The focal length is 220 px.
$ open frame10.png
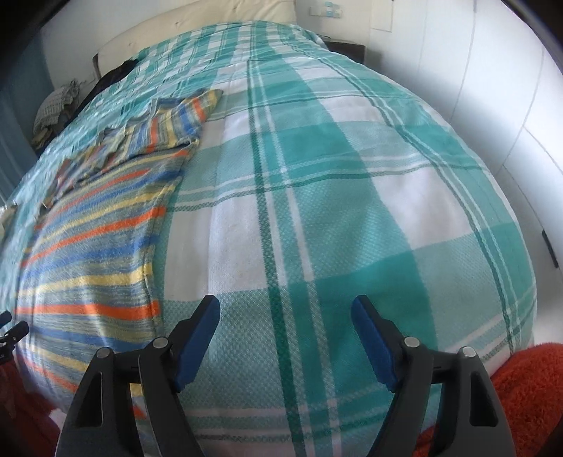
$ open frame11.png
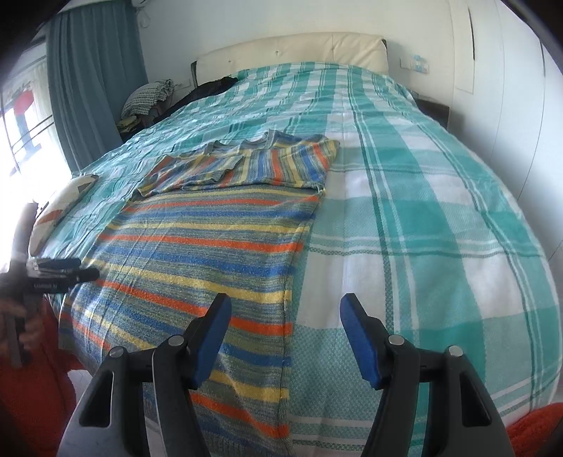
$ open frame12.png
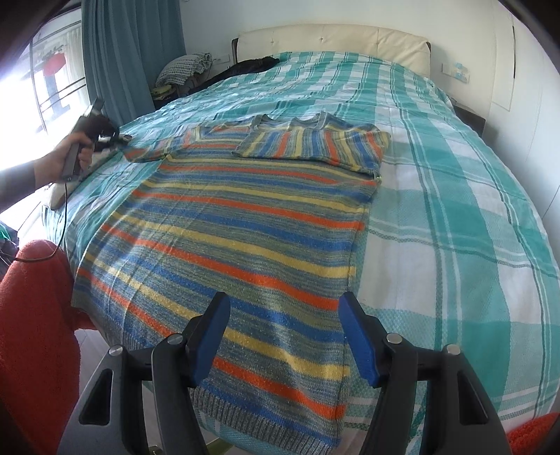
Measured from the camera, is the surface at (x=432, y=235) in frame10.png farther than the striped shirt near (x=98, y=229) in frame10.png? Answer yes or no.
no
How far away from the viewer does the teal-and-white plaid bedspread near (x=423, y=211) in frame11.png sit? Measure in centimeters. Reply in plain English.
The teal-and-white plaid bedspread near (x=423, y=211) in frame11.png sits 23.0 cm from the camera.
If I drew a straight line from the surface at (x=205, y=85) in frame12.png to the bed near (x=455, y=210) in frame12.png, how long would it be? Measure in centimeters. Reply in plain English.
The 3D distance between the surface at (x=205, y=85) in frame12.png and the bed near (x=455, y=210) in frame12.png comes to 221.3 cm.
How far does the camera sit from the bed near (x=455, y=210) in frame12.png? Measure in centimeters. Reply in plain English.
The bed near (x=455, y=210) in frame12.png lies at roughly 21.0 cm from the camera.
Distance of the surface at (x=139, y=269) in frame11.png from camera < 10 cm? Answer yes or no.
no
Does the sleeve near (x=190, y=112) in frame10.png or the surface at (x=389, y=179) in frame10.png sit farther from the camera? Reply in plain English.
Between the surface at (x=389, y=179) in frame10.png and the sleeve near (x=190, y=112) in frame10.png, the one that lies farther from the camera is the sleeve near (x=190, y=112) in frame10.png.
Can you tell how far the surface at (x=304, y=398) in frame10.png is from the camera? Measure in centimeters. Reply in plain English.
Measured from the camera, the surface at (x=304, y=398) in frame10.png is 9.4 cm away.
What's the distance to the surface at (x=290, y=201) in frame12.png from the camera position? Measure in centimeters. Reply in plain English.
The range from the camera to the surface at (x=290, y=201) in frame12.png is 23.6 cm.
